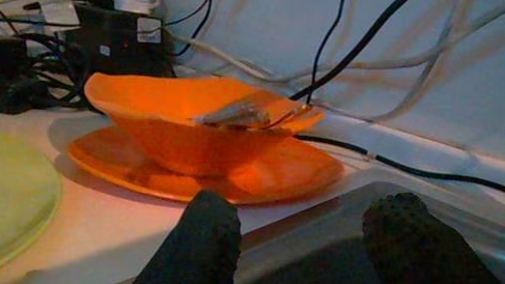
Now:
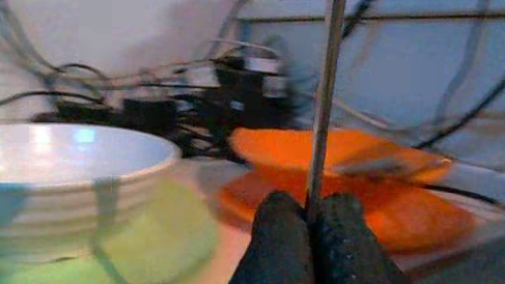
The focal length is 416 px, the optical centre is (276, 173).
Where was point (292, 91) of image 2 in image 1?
[170, 37]
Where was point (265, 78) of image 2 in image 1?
[138, 20]
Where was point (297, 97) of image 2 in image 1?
[174, 44]
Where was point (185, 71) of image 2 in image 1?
[39, 6]
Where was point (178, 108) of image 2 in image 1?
[30, 50]
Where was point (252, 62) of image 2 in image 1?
[122, 1]
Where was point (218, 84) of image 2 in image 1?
[80, 24]
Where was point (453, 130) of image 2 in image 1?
[328, 79]
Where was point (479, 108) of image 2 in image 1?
[350, 57]
